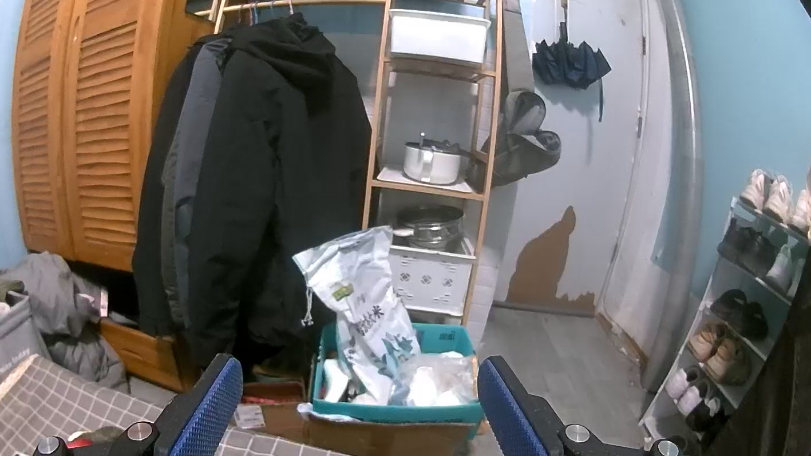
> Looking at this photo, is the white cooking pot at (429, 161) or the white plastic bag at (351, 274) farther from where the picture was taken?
white cooking pot
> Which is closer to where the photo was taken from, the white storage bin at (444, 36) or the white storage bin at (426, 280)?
white storage bin at (444, 36)
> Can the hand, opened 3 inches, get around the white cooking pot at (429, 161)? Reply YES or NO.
NO
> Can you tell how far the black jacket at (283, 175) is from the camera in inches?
26.7
